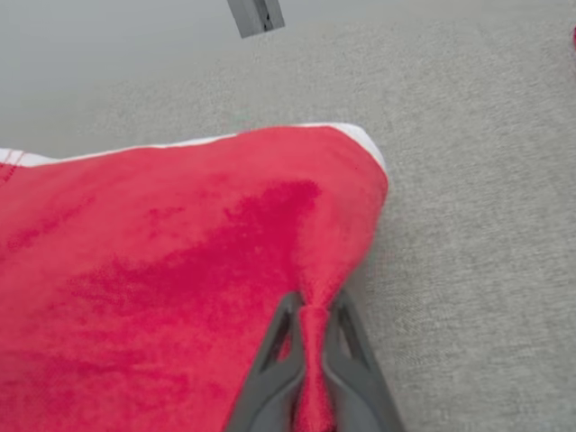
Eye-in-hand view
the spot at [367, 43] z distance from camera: 285 mm
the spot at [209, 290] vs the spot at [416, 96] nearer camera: The spot at [209, 290]
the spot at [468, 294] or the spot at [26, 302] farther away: The spot at [468, 294]
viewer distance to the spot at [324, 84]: 259 mm
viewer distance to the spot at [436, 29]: 274 mm
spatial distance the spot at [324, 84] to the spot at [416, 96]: 58 mm
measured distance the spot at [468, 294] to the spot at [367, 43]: 198 mm
